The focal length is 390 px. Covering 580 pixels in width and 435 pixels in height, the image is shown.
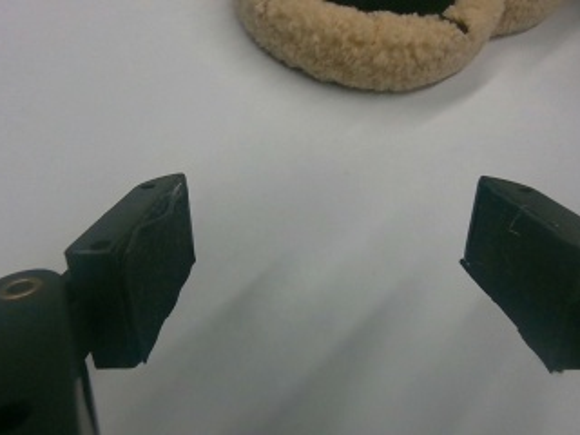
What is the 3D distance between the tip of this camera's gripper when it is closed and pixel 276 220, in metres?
0.04

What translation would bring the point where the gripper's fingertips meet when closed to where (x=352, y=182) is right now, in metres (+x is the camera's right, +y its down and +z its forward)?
(0.016, -0.009, 0.046)

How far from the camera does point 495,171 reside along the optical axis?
6.42 inches

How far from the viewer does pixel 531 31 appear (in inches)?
8.97

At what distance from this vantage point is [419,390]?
11.4 centimetres

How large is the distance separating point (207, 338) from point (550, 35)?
255mm

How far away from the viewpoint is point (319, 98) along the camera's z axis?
0.18 metres

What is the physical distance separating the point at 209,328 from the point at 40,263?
57 millimetres

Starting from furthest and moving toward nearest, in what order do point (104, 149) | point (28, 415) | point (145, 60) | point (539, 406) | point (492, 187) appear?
point (145, 60), point (104, 149), point (539, 406), point (492, 187), point (28, 415)

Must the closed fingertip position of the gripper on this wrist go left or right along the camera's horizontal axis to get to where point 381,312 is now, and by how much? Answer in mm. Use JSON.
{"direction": "right", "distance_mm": 21}

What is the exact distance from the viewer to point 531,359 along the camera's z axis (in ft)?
0.40

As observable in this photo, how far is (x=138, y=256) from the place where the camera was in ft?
0.25

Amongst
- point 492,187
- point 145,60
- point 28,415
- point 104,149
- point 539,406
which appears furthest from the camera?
point 145,60

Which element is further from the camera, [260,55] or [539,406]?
[260,55]

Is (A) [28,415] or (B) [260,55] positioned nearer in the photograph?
(A) [28,415]

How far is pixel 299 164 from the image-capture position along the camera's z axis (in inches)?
6.13

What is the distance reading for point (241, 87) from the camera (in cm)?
17.6

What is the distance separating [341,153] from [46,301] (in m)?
0.12

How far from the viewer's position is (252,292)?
126mm

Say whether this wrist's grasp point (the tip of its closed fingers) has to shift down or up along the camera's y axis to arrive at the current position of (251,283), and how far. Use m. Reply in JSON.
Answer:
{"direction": "down", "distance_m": 0.026}

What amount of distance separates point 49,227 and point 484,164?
0.17m

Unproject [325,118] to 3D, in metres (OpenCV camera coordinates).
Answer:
(0.015, -0.043, 0.170)

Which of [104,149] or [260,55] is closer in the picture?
[104,149]

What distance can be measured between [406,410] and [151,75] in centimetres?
16.4

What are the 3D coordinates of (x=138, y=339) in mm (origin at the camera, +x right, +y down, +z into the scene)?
(-29, 23, 76)

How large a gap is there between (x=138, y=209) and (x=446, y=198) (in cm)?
11.7

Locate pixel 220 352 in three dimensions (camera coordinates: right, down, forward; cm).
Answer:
(-2.0, 3.9, 11.5)
